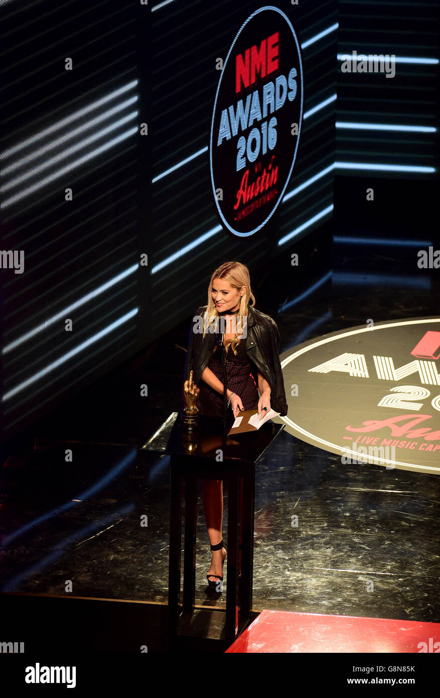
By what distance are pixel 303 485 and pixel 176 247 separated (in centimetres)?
550

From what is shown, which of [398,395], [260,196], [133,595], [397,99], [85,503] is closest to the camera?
[133,595]

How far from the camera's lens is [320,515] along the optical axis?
39.1 feet

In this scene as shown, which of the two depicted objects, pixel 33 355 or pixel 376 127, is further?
pixel 376 127

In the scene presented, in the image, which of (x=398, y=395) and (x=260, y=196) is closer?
(x=398, y=395)

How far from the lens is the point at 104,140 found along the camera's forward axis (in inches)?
589

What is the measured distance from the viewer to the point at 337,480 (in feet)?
42.2

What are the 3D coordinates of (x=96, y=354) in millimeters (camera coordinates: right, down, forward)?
(-981, 42, 15477)

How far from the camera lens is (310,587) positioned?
10.3 m

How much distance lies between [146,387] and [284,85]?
6.25 m

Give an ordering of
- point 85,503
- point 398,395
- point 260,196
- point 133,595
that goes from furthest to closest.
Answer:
point 260,196 → point 398,395 → point 85,503 → point 133,595

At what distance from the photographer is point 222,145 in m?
18.7

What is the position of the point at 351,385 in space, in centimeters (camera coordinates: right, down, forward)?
(108, 30, 1603)

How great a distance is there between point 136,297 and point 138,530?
534 cm

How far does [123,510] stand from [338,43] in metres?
15.1

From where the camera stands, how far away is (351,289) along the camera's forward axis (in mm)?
21109

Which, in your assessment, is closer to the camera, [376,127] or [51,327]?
[51,327]

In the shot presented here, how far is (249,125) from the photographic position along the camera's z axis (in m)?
19.6

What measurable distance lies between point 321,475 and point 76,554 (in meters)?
2.53

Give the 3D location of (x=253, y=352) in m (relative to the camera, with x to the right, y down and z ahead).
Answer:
(0.16, 0.02, 9.58)

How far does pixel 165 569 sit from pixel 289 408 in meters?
4.69

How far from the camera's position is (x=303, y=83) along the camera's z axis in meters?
22.5

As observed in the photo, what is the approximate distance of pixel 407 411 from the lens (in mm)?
15016
